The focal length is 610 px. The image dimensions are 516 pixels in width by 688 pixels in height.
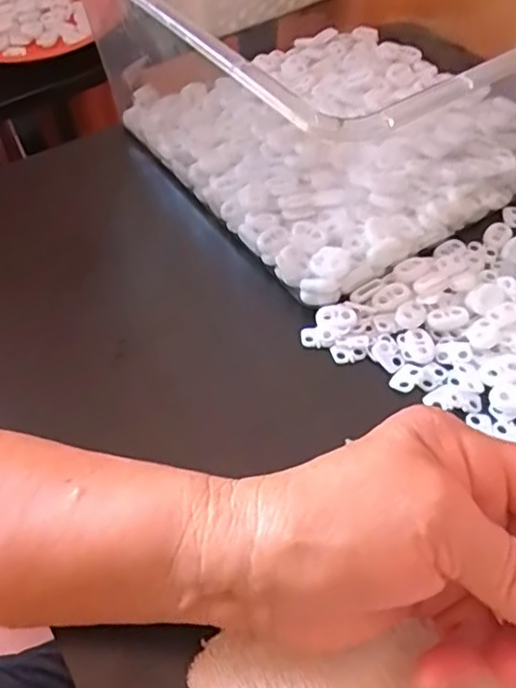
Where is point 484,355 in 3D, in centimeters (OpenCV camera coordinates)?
(12.0, 0.6, 34.1)

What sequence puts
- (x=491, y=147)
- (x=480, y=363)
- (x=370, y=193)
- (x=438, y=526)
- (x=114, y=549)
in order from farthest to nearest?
(x=491, y=147) → (x=370, y=193) → (x=480, y=363) → (x=114, y=549) → (x=438, y=526)

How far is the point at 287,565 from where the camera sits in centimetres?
19.8

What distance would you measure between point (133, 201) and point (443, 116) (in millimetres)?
229

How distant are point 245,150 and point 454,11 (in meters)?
0.37

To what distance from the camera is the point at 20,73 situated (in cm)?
50.1

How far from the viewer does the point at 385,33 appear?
540mm

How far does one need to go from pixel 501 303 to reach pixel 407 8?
421 millimetres

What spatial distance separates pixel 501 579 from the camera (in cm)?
19.9

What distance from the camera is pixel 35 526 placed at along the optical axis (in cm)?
22.2

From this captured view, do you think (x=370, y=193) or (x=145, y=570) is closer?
(x=145, y=570)

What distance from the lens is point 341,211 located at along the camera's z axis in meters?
0.39

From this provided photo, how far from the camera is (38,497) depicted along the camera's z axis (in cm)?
22.7

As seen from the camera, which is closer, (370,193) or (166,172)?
(370,193)

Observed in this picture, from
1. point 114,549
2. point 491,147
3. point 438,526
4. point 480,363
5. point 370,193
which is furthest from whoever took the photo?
point 491,147

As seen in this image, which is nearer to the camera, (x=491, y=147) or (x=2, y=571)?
(x=2, y=571)

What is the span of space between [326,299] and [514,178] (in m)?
0.18

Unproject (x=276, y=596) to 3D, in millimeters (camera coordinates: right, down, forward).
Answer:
(6, 81, 204)

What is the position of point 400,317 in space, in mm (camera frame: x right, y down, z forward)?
(80, -16, 355)

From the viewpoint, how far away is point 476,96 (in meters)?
0.47

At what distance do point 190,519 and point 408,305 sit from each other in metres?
0.20

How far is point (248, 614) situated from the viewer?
0.701 ft

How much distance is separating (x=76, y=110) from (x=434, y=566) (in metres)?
0.50
